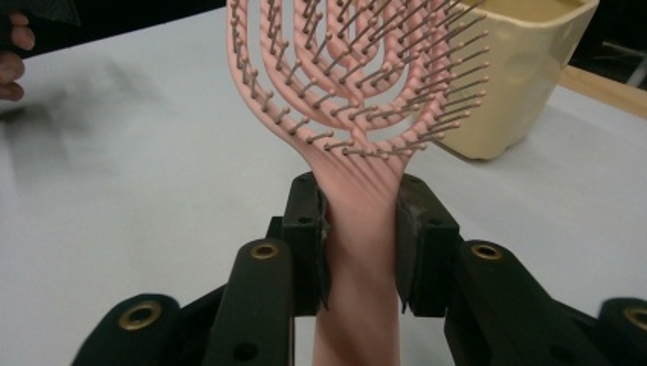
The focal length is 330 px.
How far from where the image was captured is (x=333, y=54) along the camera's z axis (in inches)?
3.12

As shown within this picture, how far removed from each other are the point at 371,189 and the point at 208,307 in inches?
1.89

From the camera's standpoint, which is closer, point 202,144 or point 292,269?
point 292,269

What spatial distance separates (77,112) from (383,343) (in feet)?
1.231

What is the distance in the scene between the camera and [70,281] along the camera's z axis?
0.667ft

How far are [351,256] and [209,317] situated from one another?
3.9cm

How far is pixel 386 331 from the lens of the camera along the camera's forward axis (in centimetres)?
9.2

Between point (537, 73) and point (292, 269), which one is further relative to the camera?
point (537, 73)

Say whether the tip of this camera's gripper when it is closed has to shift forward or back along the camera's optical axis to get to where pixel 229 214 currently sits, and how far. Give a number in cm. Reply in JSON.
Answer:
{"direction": "forward", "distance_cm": 12.3}

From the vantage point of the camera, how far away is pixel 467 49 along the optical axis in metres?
0.210

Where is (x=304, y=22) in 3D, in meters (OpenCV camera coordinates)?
(-0.004, -0.038, 0.078)

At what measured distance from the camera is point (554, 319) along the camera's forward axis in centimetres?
5.1

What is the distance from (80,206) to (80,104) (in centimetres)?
15.3

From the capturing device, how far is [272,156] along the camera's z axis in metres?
0.277

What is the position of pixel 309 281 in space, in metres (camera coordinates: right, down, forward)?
(-0.003, 0.022, 0.075)

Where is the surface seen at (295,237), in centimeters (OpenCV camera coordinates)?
(-0.6, 1.2, 7.4)

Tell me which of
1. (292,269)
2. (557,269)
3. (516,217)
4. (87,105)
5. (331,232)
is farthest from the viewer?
(87,105)

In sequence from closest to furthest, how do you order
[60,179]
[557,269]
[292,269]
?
[292,269] → [557,269] → [60,179]

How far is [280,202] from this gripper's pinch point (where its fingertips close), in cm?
13.7

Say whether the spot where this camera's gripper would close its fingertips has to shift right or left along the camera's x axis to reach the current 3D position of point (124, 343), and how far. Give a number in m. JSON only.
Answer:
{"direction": "left", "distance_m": 0.039}

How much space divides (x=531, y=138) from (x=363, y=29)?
267 mm

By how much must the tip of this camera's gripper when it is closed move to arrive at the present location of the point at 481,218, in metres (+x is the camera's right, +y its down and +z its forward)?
(0.100, 0.018, 0.114)

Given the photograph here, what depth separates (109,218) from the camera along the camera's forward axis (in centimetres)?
23.6

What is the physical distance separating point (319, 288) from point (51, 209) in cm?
26.1

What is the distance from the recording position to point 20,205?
9.76 inches

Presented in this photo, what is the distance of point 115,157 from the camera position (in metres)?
0.281

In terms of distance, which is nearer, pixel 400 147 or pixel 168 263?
pixel 400 147
